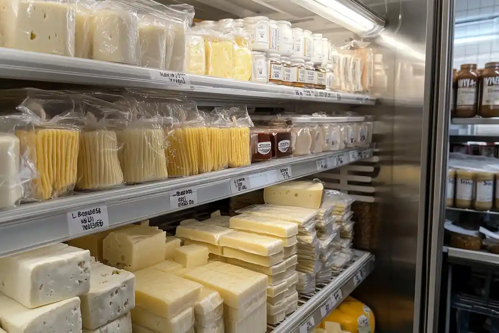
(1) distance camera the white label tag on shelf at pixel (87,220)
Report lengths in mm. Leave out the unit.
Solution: 935
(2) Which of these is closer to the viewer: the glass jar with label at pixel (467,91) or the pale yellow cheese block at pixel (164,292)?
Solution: pale yellow cheese block
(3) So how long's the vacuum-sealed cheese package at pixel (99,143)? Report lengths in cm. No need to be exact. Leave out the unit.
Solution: 15
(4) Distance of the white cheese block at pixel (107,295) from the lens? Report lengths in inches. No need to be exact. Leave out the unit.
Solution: 40
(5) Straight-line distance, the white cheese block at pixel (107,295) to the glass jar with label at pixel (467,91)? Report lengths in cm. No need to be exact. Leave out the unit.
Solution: 124
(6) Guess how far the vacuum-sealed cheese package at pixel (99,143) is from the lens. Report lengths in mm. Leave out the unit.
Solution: 997
